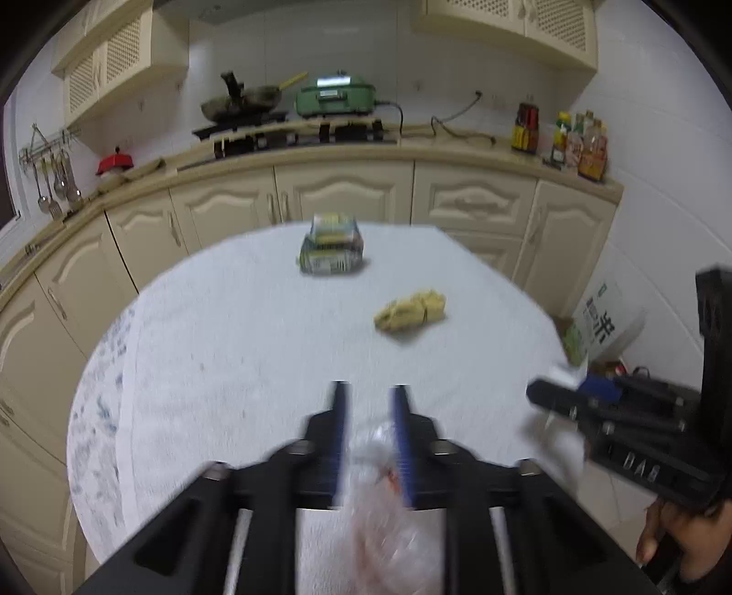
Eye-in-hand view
> What's the camera's distance to the point at (546, 205)? In centimeters, please.
76.7 cm
> How far into the scene is the point at (439, 249), counting from the camera? In centimeters, please.
40.5 cm
> How far away from the viewer does the point at (333, 156) sit? In centimeters, please.
69.9 cm
> When you look at this photo, can you tell me which of the two, the point at (298, 138) or the point at (550, 295), is positioned farther away from the camera that took it?
the point at (550, 295)
> How far away does the point at (442, 269) sit from the point where this was shot? In centimeters, please.
36.9 cm
